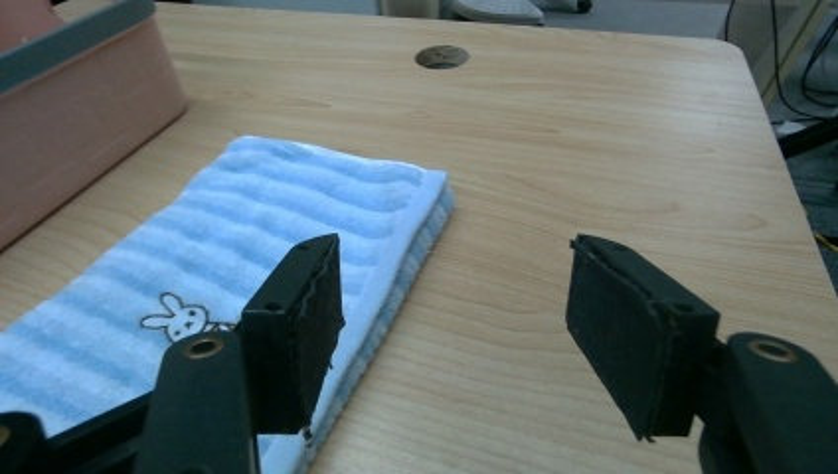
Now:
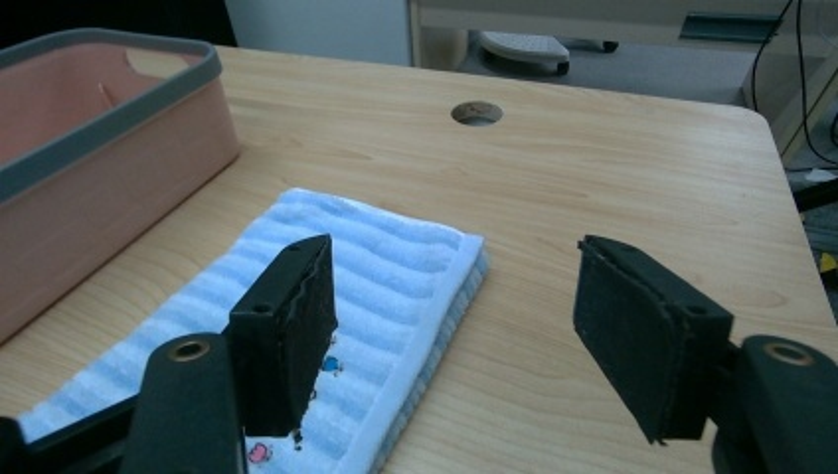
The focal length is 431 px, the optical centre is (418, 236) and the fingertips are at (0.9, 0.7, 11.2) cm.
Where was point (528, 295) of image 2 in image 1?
[497, 232]
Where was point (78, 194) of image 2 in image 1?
out of view
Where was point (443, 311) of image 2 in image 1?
[403, 248]
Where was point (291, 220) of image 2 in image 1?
[240, 168]
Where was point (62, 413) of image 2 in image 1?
out of view
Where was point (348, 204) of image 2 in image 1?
[302, 148]
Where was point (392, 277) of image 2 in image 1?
[349, 219]
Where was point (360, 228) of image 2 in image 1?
[315, 171]
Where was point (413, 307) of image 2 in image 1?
[371, 247]
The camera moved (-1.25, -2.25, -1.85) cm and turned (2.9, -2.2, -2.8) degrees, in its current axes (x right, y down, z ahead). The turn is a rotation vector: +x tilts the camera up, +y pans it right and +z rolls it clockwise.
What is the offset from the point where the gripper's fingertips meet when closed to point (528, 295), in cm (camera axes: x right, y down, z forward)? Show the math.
In image 1: (497, 232)
Lens distortion: small
Without the rotation = (497, 232) rotated by (-2.9, 2.2, 2.8) degrees = (514, 258)
Shift in y = 258 - 295 = -37 px
Pixels from centre = 258 - 236 = 22 px
Depth = (focal length * move down - pixels from centre * move ahead) / shift = (431 * (-2.25) - 22 * (-1.85)) / (-37) = (-969.75 - (-40.7)) / (-37) = -929.05 / (-37) = 25.1 cm
Right of the camera = (x - centre x) * depth / focal length = (528 - 418) * 25.1 / 431 = 6.4 cm
Down from the camera = (y - centre y) * depth / focal length = (295 - 236) * 25.1 / 431 = 3.4 cm
From the fingertips = (right, down, depth) - fingertips = (6.4, 3.4, 25.1) - (0.9, 0.7, 11.2) = (5.5, 2.7, 13.9) cm
If I closed now, would that point be between the fingertips? no
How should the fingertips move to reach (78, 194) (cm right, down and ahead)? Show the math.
In image 1: out of view, so can't triangulate
Depth ≈ 25.6 cm
Right of the camera ≈ -20.4 cm
Down from the camera ≈ -2.5 cm
From the fingertips = (right, down, depth) - fingertips = (-20.4, -2.5, 25.6) - (0.9, 0.7, 11.2) = (-21.3, -3.2, 14.4) cm
If I closed now, would that point be between the fingertips? no
